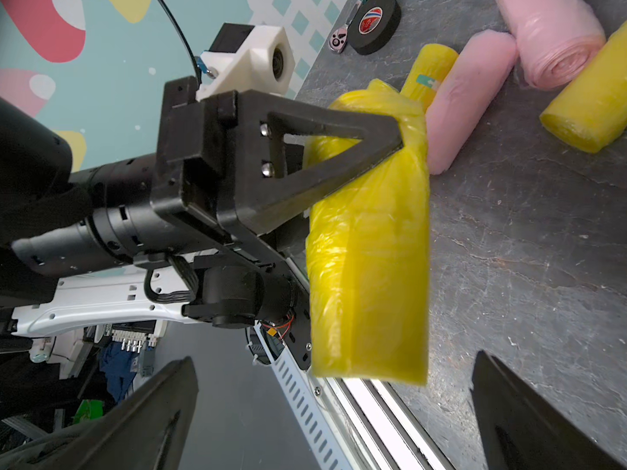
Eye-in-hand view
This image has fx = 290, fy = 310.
> tool tip to the yellow roll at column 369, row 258, distance please
Roughly is fine.
4 centimeters
